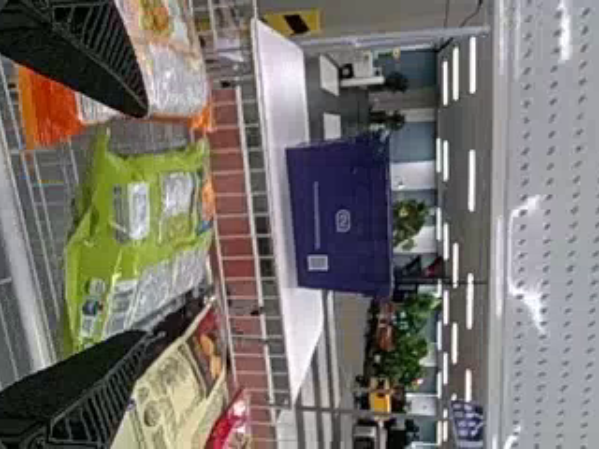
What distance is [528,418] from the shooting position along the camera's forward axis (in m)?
0.504

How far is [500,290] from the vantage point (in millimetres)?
459

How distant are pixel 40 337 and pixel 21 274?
46 millimetres

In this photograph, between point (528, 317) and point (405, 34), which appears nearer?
point (528, 317)

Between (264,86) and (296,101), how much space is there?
0.326m

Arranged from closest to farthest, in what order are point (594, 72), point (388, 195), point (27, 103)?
1. point (27, 103)
2. point (594, 72)
3. point (388, 195)

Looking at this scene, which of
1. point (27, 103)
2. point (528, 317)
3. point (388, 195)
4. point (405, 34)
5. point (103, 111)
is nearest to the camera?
point (27, 103)

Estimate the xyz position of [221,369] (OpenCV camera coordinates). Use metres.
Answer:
(-0.084, 0.157, 0.440)

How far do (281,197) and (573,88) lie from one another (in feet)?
3.177

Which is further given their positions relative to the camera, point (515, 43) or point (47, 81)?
point (515, 43)

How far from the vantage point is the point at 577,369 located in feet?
1.539

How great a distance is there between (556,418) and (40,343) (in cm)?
56.9

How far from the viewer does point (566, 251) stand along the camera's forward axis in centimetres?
43.7

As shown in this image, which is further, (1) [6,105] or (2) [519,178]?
(2) [519,178]

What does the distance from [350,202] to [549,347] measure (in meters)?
0.882

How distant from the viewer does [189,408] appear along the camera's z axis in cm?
36.1

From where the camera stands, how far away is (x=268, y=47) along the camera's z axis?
3.907 feet

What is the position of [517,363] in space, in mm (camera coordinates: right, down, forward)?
(265, 170, 482)

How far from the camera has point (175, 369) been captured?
0.357m

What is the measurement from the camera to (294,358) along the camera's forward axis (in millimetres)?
1430

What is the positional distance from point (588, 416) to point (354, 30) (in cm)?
197.6

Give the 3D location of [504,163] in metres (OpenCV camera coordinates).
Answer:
(0.219, -0.065, 0.426)

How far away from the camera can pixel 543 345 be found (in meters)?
0.468
